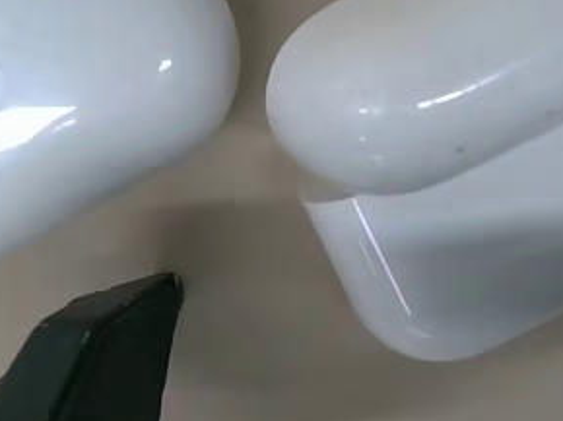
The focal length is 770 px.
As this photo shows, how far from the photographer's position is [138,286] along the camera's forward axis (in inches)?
3.62

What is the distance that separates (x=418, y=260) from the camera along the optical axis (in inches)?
3.52

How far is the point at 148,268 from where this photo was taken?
101mm

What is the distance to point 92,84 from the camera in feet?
0.25

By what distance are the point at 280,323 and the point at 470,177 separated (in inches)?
1.31

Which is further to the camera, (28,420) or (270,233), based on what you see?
(270,233)

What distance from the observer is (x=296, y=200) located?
100 millimetres

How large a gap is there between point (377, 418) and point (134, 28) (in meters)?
0.06

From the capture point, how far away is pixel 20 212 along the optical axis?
0.08 meters

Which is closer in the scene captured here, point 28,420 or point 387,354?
point 28,420

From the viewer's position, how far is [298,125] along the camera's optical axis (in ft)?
0.26

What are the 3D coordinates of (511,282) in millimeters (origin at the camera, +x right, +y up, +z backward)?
(28, -9, -92)

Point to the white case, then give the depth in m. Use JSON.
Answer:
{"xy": [507, 103], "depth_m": 0.077}

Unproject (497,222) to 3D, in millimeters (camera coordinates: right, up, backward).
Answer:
(26, -1, -89)

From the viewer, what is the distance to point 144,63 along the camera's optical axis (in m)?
0.08
